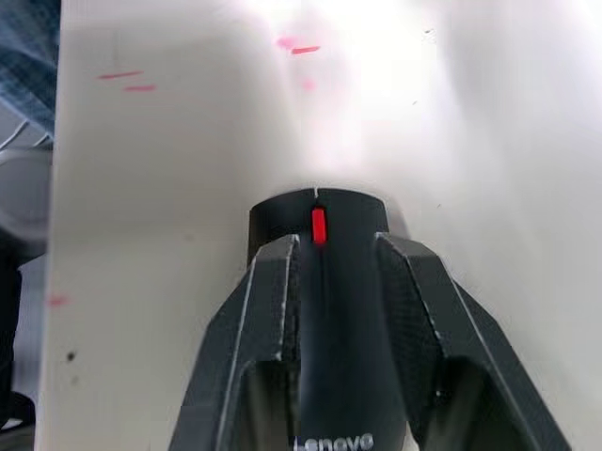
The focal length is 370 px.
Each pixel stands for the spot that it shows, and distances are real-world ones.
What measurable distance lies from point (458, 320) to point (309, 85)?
0.499 ft

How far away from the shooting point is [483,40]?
194 mm

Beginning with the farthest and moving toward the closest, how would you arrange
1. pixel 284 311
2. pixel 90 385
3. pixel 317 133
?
1. pixel 317 133
2. pixel 90 385
3. pixel 284 311

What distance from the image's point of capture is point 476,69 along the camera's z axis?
0.189 m

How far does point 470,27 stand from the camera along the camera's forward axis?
196 millimetres

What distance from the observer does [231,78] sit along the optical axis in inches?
7.43

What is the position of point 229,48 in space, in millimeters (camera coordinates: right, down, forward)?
(-39, -91, 194)

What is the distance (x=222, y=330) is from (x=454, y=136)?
0.155 metres

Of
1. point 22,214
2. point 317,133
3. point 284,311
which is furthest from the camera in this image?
point 22,214

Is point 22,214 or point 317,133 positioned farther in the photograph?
point 22,214

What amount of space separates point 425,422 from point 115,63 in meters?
0.212

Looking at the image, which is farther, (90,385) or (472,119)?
(472,119)

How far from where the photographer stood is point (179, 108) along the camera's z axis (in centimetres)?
18.4

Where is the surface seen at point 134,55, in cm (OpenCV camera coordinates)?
(-8.9, -8.7, 19.4)

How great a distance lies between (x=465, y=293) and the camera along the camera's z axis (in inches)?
2.67

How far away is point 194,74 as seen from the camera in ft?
0.623

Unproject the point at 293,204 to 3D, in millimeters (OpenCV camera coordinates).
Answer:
(-4, -6, 142)

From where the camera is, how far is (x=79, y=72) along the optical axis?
0.629 ft

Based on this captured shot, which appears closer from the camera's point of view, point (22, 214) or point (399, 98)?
point (399, 98)

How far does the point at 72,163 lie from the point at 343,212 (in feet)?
0.437

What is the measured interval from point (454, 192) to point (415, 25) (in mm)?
96

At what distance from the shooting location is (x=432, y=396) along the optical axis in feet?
0.208

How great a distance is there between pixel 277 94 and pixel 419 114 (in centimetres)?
7.1
